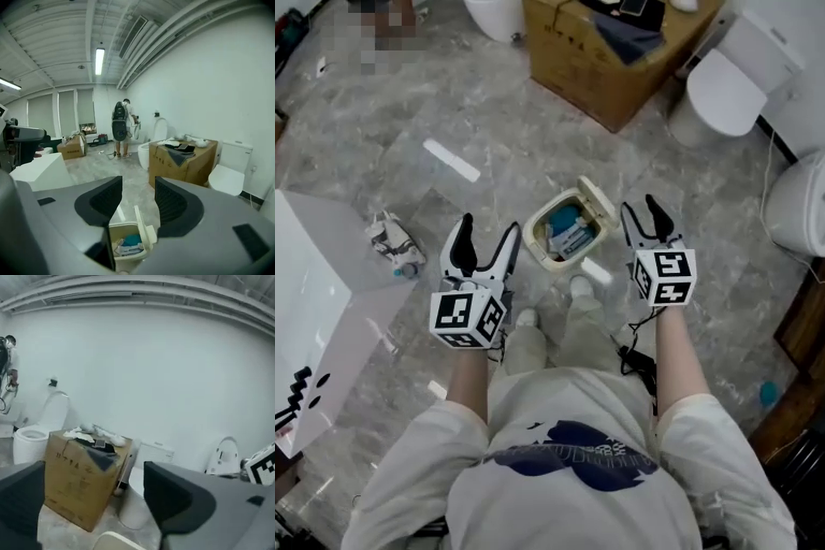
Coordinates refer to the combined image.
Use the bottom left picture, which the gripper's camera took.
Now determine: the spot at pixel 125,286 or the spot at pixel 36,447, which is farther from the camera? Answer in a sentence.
The spot at pixel 125,286 is the more distant one.
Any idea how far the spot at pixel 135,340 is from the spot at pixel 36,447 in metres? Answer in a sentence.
They're about 1.70 m apart.
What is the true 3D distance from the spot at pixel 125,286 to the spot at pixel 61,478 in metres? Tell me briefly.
About 2.19 m.
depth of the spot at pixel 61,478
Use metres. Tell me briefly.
0.77 m or so.
